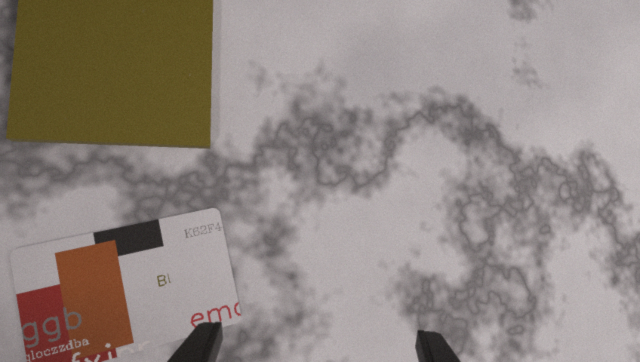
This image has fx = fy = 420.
Q: How far from the camera would you say the tile near (112, 72) is? No need to be exact. Don't use digits.
A: nineteen centimetres
Q: Need to know if the spot at (207, 252) is further from the camera than the spot at (542, 145). Reply YES or NO.
A: NO
Q: Quick one: depth of the card near (124, 288)? No need to be exact. Don't use digits.
A: eighteen centimetres
Q: How much more remote from the camera is the spot at (266, 63) than the spot at (14, 206)? No need to be exact. Don't use digits.
A: four centimetres
Q: what depth is the spot at (29, 138) at
No need to be exact. Don't use digits.
A: eighteen centimetres
